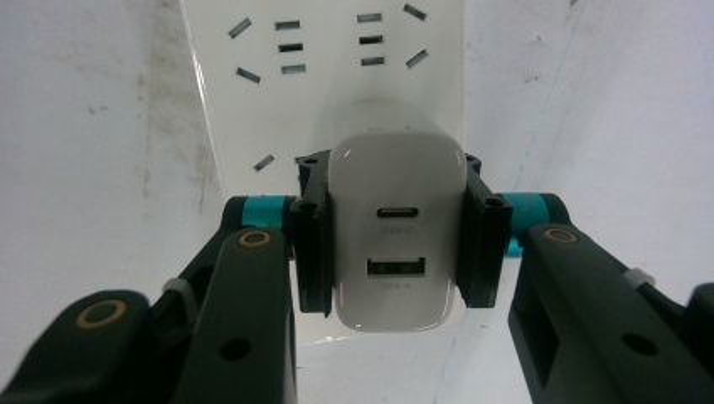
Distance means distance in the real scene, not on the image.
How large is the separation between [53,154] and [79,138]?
0.043 ft

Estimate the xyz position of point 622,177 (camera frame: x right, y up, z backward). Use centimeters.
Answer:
(12.6, 1.1, -17.2)

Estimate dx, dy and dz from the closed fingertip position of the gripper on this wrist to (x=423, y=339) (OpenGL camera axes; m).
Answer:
(0.026, -0.066, -0.080)

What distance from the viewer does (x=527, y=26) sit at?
0.479ft

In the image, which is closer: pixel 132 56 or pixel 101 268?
pixel 132 56

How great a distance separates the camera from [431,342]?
7.61 inches

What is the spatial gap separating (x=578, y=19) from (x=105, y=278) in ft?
0.760

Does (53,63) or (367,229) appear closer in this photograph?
(367,229)

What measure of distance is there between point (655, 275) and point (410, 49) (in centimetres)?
18.3

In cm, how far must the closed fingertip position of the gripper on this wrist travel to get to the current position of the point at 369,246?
3.5

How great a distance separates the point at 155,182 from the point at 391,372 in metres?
0.151

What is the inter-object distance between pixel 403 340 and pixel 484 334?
44mm

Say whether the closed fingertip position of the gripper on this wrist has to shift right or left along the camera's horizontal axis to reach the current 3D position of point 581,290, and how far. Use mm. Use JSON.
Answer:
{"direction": "right", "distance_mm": 25}

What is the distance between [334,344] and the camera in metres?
0.188

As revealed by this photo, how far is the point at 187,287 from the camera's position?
0.063m

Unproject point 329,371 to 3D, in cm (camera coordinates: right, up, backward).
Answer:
(-1.4, -9.0, -19.3)

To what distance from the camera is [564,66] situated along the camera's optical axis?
0.500 ft

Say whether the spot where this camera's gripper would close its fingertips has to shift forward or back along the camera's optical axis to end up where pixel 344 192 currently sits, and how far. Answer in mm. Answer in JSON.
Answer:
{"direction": "back", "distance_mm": 35}

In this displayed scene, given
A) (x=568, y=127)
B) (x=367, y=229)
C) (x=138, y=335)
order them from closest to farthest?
(x=138, y=335) → (x=367, y=229) → (x=568, y=127)

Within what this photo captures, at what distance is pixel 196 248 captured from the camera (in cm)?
16.4

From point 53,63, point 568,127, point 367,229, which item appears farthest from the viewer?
point 568,127

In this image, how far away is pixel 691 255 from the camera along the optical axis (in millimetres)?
190

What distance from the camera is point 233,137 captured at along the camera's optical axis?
4.75 inches

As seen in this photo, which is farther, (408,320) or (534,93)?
(534,93)

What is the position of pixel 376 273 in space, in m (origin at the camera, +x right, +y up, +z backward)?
(0.004, -0.016, -0.079)

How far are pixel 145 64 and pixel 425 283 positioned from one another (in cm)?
13.1

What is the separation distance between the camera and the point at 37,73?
5.33 inches
